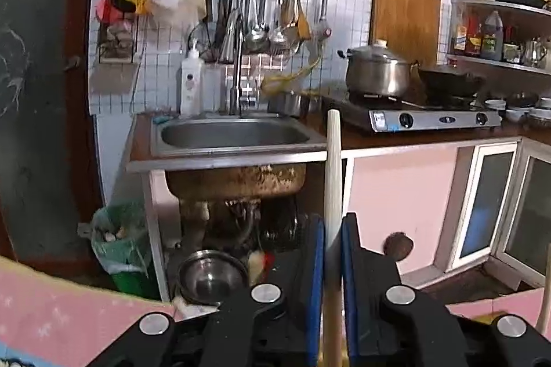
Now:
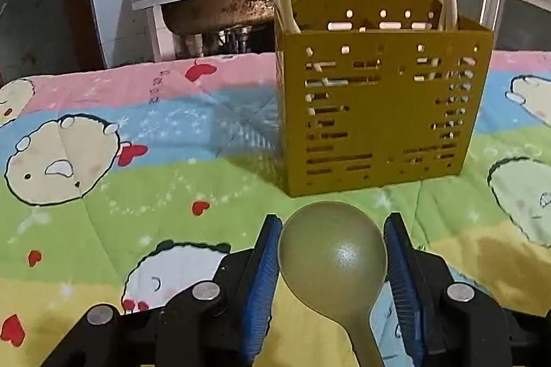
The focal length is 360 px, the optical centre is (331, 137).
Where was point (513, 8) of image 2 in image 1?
[541, 173]
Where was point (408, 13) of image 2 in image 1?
out of view
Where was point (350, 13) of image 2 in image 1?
out of view
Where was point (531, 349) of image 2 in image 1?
on the gripper
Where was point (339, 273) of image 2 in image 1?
out of view
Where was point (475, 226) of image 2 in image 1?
out of view
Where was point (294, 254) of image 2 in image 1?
out of view
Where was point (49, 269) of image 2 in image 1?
out of view
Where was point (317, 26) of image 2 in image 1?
out of view
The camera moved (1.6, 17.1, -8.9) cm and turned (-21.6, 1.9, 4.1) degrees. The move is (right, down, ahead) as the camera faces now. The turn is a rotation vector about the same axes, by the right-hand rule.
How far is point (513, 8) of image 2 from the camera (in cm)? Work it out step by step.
In image 1: (541, 173)
Lens distortion: too large to triangulate
Estimated depth: about 143.1 cm
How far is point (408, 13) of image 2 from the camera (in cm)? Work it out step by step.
In image 1: out of view, so can't triangulate
Estimated depth: about 28.7 cm
